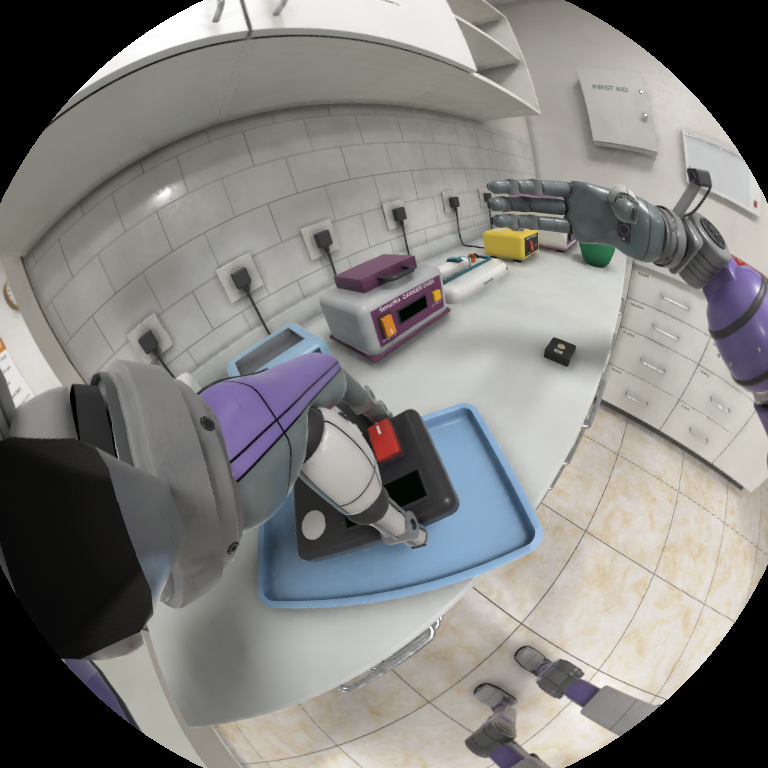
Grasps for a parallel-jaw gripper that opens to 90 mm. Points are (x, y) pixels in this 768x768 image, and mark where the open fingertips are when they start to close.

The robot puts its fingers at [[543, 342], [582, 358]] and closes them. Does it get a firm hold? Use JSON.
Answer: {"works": true}

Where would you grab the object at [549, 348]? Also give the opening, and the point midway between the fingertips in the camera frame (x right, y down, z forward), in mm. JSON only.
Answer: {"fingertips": [[536, 361], [577, 347]], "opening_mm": 85, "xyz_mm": [246, -42, 302]}

